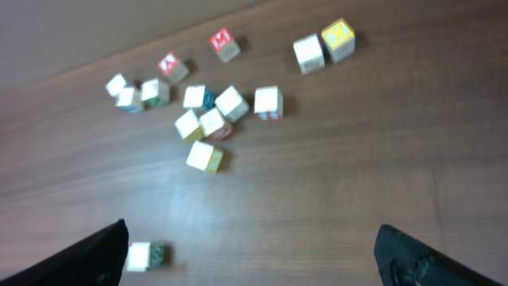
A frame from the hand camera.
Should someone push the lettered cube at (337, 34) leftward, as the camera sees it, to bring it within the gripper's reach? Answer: yes
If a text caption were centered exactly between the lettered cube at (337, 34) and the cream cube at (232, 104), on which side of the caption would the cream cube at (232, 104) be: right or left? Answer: left
